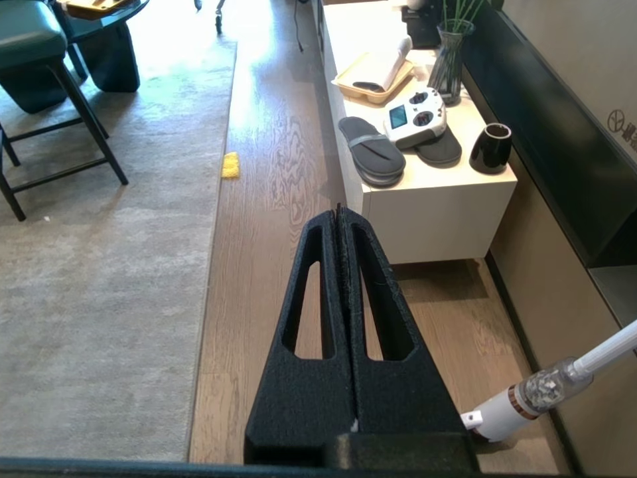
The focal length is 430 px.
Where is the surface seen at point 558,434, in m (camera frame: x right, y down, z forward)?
(0.583, 0.477, 1.054)

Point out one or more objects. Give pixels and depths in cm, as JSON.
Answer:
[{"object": "floor", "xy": [266, 219], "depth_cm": 153.1}]

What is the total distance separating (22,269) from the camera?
1383mm

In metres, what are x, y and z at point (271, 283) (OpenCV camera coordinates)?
(-0.158, 0.140, 1.347)

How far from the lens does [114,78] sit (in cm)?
207.1

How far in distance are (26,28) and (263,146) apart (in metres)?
0.903

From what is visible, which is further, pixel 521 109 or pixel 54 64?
pixel 54 64

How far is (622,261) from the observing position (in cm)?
92.4

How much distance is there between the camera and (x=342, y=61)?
146.9 cm

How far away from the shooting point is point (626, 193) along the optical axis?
0.841m

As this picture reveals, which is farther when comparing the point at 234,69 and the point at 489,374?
the point at 234,69

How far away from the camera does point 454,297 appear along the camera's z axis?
1320mm

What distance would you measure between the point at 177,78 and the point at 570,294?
2.051 m

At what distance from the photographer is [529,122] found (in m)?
1.124

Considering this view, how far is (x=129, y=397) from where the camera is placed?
1.100 m

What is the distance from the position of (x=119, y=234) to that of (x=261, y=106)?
938mm

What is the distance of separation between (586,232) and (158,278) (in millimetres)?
1186

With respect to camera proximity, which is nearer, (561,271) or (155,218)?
(561,271)
